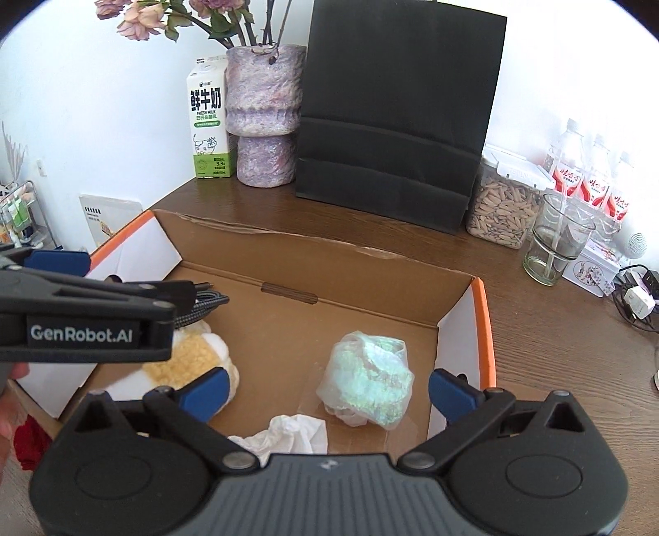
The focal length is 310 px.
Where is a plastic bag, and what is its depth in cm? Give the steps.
Location: (367, 382)
Edge pixels: (325, 372), (412, 390)
Size in pixels = √((412 - 325)² + (390 - 372)²) = 89 px
Physical size ≈ 5.7 cm
Depth = focal length · physical size / size in pixels = 310 · 5.7 / 89 = 19.9 cm
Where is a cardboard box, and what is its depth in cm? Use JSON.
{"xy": [298, 292], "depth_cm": 29.7}
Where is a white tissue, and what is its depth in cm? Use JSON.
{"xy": [298, 434], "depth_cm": 17.1}
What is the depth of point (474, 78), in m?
0.27
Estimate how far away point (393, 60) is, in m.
0.29
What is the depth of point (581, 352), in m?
0.27
